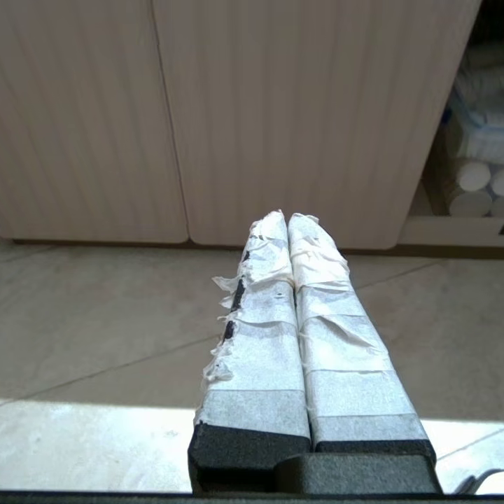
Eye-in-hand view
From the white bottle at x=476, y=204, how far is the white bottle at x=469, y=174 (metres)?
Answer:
0.082 m
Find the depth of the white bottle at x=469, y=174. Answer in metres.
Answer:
0.857 m
